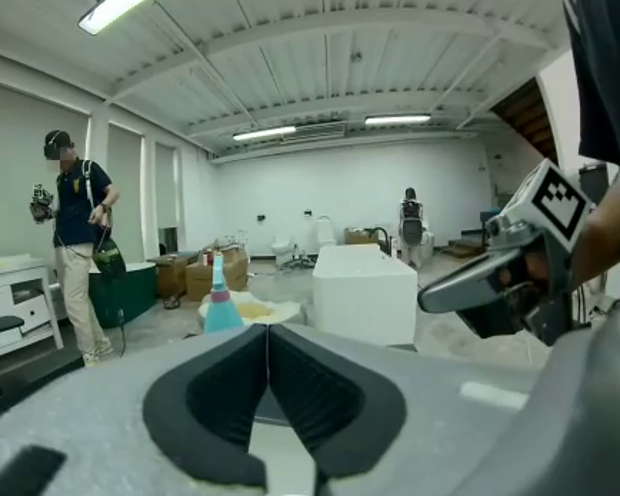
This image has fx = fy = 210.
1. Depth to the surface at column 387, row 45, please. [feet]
About 6.3 ft
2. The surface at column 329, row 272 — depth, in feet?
About 5.7 ft
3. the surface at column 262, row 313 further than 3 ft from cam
Yes
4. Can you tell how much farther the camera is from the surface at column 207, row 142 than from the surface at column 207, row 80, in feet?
About 6.1 ft
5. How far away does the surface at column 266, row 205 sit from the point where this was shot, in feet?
About 15.8 ft
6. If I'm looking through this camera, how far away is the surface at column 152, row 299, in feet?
About 7.4 ft
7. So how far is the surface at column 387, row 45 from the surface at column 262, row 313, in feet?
About 10.7 ft
